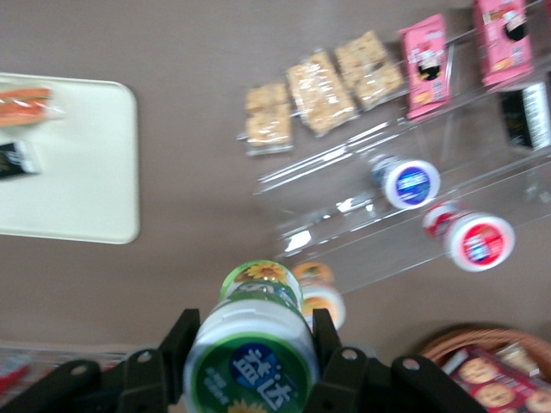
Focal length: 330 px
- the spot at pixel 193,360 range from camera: 12 centimetres
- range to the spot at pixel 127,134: 53 centimetres
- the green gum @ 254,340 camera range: 12 centimetres
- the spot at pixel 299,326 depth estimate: 13 centimetres
